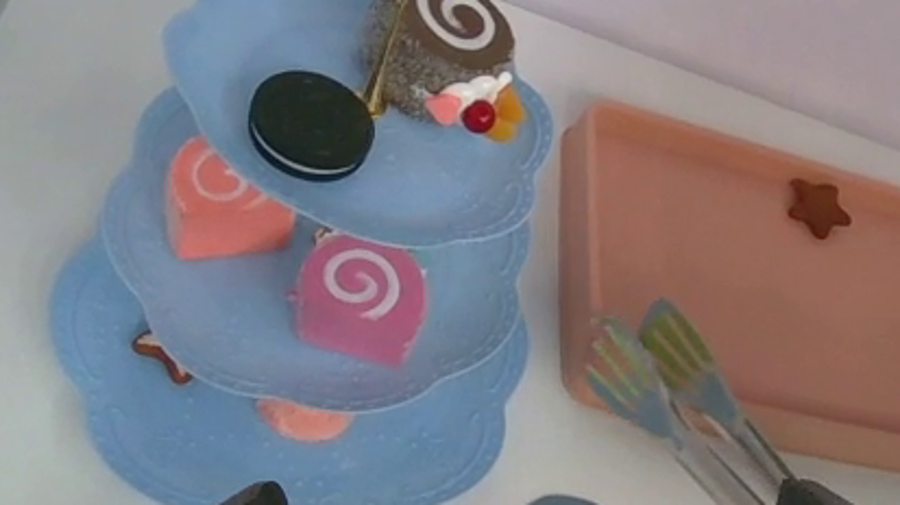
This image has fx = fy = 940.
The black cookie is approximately 4.6 cm in width.
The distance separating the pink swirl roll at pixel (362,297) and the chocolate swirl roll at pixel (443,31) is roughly 11.9 cm.
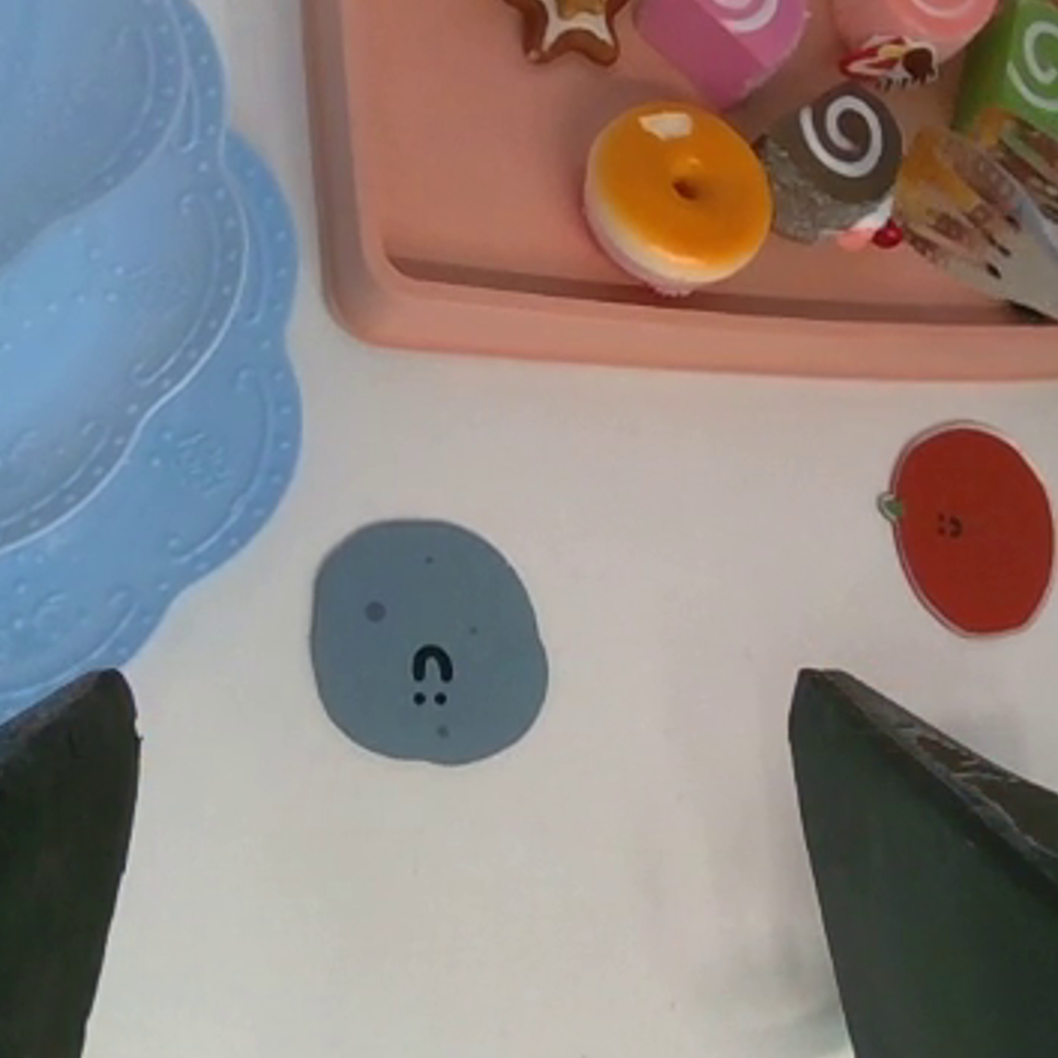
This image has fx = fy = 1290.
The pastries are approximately 7.0 cm in width.
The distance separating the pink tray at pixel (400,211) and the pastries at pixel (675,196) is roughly 9.8 cm.
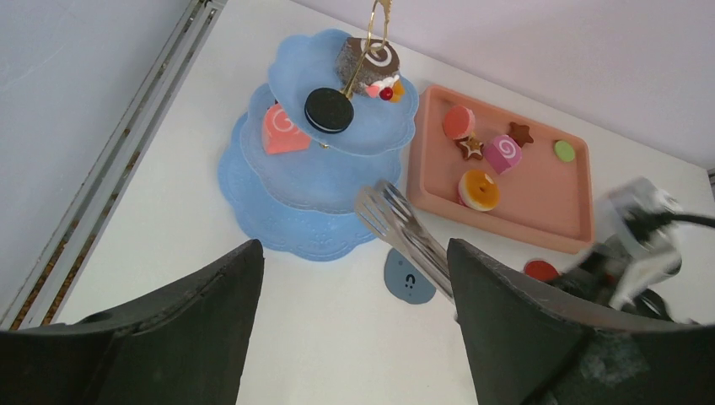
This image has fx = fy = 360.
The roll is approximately 5.5 cm in width.
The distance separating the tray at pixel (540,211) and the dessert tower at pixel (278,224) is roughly 44.7 cm.
